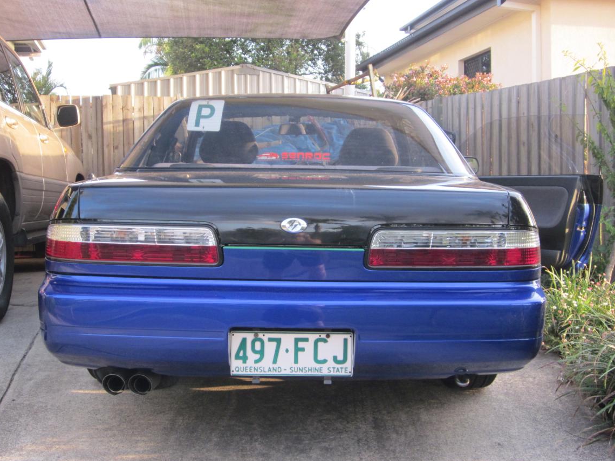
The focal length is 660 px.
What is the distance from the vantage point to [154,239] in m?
2.42

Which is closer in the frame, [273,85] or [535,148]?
[535,148]

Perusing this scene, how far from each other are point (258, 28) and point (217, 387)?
20.8 ft

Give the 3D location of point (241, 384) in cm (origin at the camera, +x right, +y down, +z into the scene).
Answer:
(-36, 84, 359)

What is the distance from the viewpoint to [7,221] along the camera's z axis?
4484 mm

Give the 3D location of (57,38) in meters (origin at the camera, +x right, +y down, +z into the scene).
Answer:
(-3.32, -2.55, 8.83)

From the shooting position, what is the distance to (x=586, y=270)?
5.05m

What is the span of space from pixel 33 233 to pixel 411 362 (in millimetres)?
4320

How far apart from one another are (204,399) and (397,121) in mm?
1822

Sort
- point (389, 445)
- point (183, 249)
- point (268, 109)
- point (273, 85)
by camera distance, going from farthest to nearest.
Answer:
point (273, 85) > point (268, 109) > point (389, 445) > point (183, 249)

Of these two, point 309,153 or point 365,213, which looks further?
point 309,153

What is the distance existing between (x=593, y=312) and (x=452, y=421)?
140 cm

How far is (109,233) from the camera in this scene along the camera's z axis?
2.44 metres

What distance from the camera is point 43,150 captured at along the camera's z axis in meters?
5.61

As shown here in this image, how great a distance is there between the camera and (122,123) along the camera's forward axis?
30.4ft

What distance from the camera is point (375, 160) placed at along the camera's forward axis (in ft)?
11.0

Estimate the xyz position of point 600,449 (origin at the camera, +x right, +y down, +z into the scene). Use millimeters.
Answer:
(1285, 960, 2884)

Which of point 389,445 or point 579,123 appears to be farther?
point 579,123

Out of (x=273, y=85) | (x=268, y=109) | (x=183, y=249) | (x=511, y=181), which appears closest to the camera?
(x=183, y=249)

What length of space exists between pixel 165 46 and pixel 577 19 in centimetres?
1662

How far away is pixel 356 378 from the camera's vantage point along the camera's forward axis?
2.51 m

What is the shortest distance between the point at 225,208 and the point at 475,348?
1.05 m

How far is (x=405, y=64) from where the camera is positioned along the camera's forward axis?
19013mm
